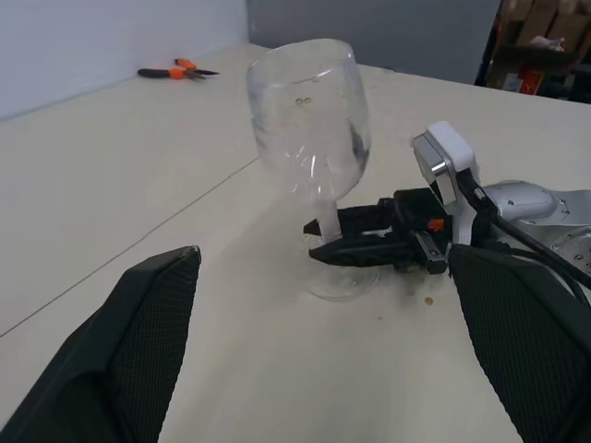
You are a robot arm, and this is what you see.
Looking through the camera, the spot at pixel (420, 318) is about 282 mm away.
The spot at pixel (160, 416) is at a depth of 74 mm.
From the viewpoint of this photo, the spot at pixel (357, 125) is 219 mm away.
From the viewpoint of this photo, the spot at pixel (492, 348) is 81 mm away.
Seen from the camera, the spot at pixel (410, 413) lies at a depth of 226 mm.
